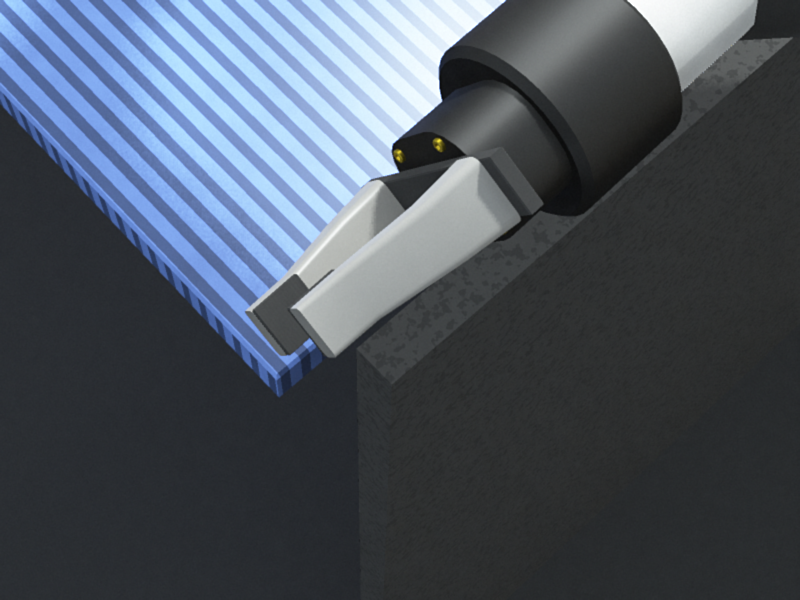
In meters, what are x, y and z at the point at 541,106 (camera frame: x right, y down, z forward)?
(0.046, -0.062, 0.523)

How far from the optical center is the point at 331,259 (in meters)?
0.558

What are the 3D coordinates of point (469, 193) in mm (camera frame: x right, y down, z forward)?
(21, -33, 498)

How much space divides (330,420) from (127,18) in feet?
2.038

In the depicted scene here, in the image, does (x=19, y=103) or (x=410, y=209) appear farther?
(x=19, y=103)

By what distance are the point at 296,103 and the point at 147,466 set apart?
63.2 cm

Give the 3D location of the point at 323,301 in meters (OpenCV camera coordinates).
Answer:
(-0.023, 0.000, 0.498)

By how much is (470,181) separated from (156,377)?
1.015 metres

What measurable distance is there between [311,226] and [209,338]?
2.130 feet

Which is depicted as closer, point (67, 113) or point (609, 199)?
point (609, 199)

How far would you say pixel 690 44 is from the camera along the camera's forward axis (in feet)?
1.819

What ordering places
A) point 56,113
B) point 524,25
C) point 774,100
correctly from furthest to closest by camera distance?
point 56,113 → point 774,100 → point 524,25

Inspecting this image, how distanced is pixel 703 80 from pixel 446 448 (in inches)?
8.54

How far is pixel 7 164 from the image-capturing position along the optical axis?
1561 mm

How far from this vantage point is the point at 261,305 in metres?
0.539

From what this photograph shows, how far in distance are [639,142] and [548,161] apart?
1.45 inches

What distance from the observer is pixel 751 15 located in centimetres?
57.2

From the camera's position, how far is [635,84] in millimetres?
534

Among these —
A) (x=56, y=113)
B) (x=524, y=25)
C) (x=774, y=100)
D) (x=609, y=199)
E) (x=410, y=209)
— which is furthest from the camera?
(x=56, y=113)

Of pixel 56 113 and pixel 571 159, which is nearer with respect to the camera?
pixel 571 159

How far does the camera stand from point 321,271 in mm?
554

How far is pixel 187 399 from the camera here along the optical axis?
1470mm

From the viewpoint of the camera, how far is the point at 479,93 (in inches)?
20.94
